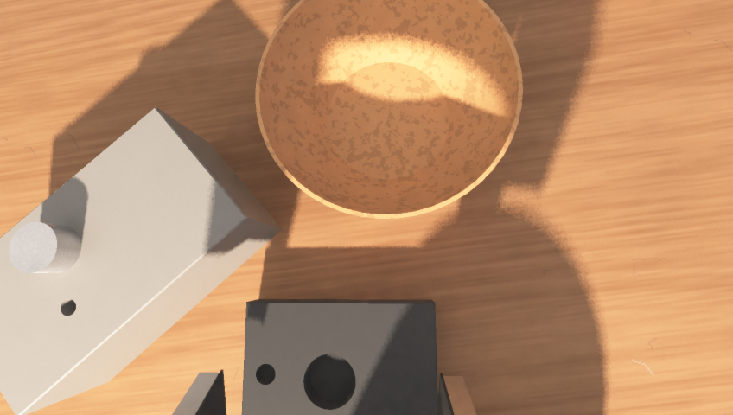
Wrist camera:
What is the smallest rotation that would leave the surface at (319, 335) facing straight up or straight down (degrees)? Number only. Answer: 0
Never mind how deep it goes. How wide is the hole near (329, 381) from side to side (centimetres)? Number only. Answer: 2.0
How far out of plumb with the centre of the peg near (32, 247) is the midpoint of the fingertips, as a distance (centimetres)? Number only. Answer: 10.7
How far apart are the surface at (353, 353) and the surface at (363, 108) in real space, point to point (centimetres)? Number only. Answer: 10.2
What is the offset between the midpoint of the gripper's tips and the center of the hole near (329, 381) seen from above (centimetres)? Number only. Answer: 0.4
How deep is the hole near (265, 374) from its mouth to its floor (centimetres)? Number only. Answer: 0.5
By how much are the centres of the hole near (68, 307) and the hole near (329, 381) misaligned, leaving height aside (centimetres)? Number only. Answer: 9.0
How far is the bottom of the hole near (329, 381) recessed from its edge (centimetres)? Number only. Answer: 1.1
